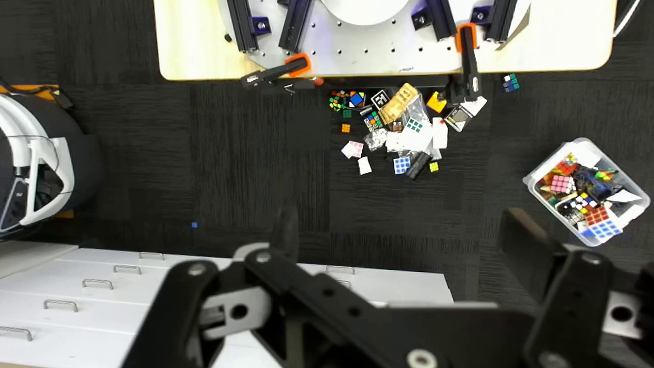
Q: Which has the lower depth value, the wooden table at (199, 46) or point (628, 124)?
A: The wooden table at (199, 46)
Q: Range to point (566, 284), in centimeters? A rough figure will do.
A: 10 centimeters
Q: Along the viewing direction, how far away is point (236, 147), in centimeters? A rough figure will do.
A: 162 centimeters
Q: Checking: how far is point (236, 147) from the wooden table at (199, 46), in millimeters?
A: 1079 millimeters
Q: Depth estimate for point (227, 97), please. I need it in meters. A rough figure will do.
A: 1.59 meters
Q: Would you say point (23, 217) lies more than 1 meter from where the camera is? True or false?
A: True
